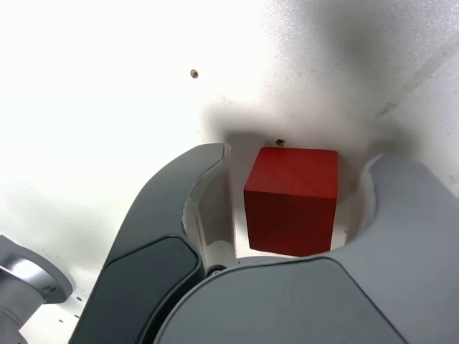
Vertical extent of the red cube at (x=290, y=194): 43 mm
